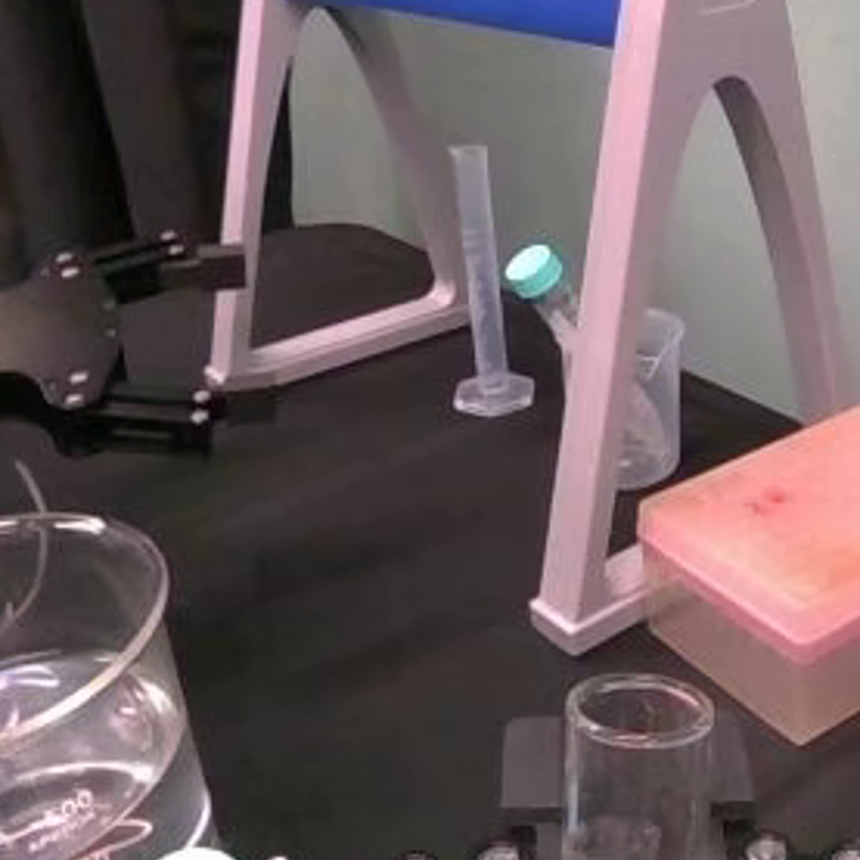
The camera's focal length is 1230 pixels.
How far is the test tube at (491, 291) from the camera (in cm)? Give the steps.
Real size ≈ 10.8 cm
Opposite edges: (491, 199), (493, 414)
Size in pixels = √((493 − 491)² + (414 − 199)²) = 215 px
Depth = focal length × real size ÷ size in pixels = 1230 × 10.8 ÷ 215 = 61.8 cm
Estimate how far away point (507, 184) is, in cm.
120.1
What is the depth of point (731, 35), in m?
0.402
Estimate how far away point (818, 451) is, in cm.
45.1
